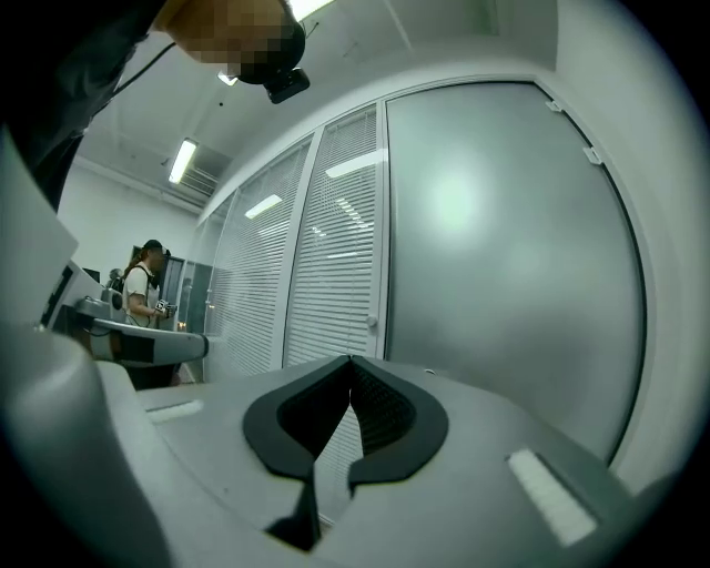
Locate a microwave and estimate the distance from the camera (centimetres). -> No microwave in view.
